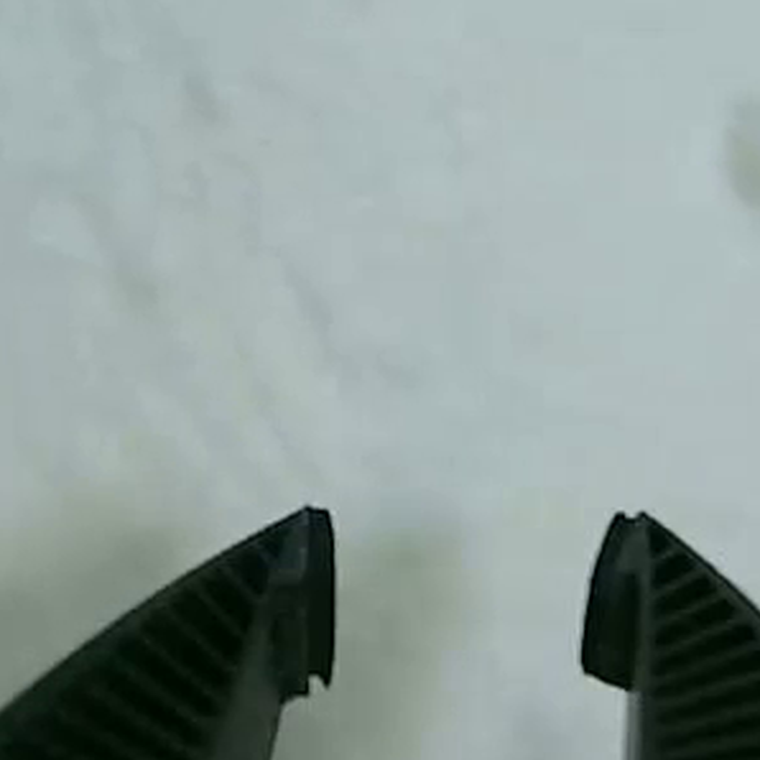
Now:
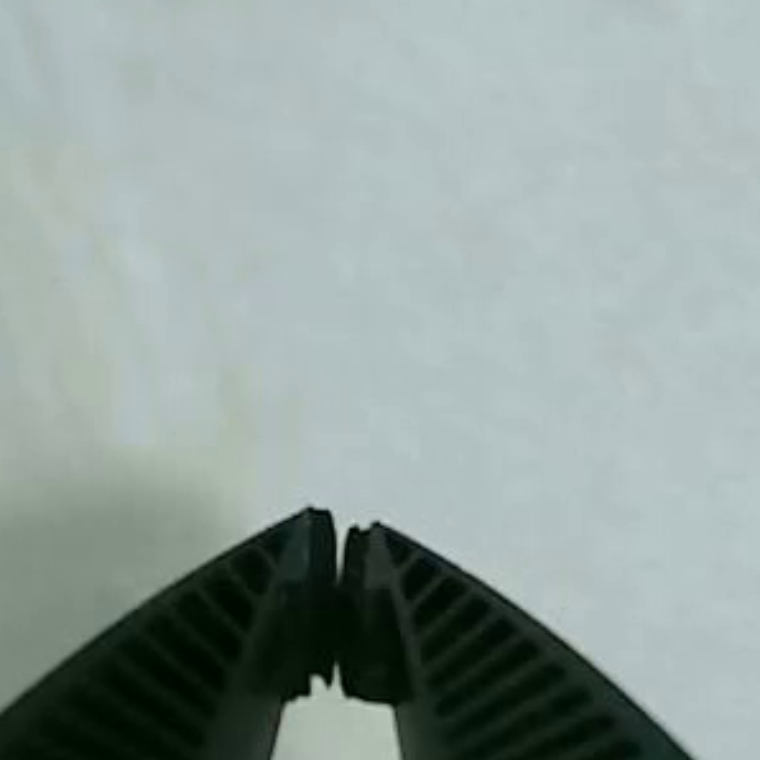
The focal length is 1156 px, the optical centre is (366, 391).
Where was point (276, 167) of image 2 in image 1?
[516, 473]
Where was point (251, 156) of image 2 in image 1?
[490, 469]
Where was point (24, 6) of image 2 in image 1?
[266, 392]
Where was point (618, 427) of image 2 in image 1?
out of view
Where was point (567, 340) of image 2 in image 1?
out of view
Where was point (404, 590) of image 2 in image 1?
on the gripper
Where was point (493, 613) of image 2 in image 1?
on the gripper
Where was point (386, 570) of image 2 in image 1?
on the gripper
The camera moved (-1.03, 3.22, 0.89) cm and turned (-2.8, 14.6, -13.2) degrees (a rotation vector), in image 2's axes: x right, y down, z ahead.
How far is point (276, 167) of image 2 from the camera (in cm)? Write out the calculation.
Same point in image 1: (516, 473)
Lens distortion: small
With the camera's turn undone = (516, 473) rotated by (2.8, -14.6, 13.2) degrees = (206, 415)
Shift in y = 415 - 167 = 248 px
Pixels from centre = 415 - 391 = 24 px
Depth = (focal length × move down - pixels from centre × move ahead) / shift = (1156 × 3.22 - 24 × 0.89) / 248 = (3722.32 - 21.36) / 248 = 3700.96 / 248 = 14.9 cm
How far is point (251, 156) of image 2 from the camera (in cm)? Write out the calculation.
Same point in image 1: (490, 469)
Lens distortion: small
With the camera's turn undone = (490, 469) rotated by (2.8, -14.6, 13.2) degrees = (182, 405)
Shift in y = 405 - 156 = 249 px
Pixels from centre = 405 - 391 = 14 px
Depth = (focal length × move down - pixels from centre × move ahead) / shift = (1156 × 3.22 - 14 × 0.89) / 249 = (3722.32 - 12.46) / 249 = 3709.86 / 249 = 14.9 cm
